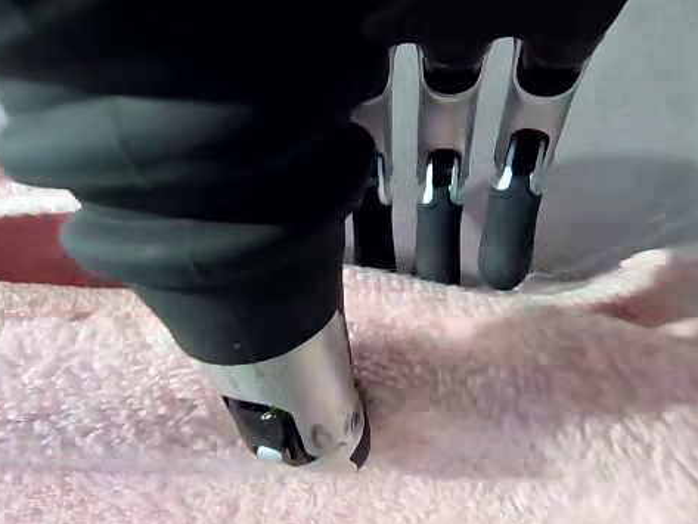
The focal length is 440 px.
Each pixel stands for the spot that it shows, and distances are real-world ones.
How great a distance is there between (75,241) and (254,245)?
25 millimetres

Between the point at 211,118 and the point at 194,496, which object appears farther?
the point at 194,496

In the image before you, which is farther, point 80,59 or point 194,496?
point 194,496

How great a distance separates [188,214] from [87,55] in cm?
2.0

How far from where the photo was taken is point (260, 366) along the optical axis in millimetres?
71

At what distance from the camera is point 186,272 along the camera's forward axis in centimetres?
6.2

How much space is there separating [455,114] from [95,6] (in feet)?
0.325

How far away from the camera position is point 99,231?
6.1cm

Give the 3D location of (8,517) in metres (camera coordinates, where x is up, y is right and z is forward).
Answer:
(-0.071, -0.094, 0.126)

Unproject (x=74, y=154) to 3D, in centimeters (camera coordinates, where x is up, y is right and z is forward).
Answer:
(1.2, -3.1, 5.2)

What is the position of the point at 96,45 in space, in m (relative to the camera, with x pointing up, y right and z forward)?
(0.020, -0.024, 0.043)

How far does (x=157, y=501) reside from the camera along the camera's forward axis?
12.7 centimetres

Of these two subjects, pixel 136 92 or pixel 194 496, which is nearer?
pixel 136 92

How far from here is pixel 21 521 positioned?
0.411 ft

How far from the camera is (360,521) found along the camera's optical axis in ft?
0.406

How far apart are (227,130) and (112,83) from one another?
0.012 metres

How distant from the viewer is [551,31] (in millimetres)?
71

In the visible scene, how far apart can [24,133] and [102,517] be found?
11.8 centimetres

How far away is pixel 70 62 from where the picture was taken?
44mm

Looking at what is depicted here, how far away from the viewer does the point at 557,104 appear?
4.46 inches

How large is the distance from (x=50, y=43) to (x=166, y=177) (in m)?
0.016
